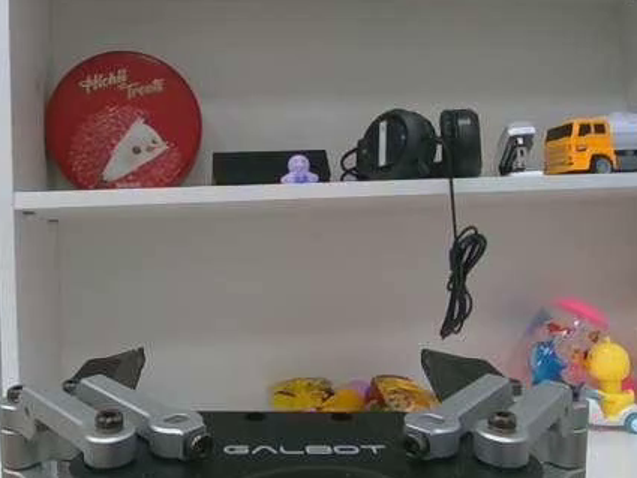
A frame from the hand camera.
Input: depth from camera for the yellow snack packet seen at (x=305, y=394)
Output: 0.796 m.
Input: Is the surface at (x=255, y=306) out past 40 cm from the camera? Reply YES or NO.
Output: YES.
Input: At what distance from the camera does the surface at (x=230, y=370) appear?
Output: 0.868 m.
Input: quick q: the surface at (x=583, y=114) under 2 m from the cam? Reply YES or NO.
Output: YES.
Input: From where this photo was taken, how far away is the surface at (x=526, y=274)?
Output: 0.984 m.
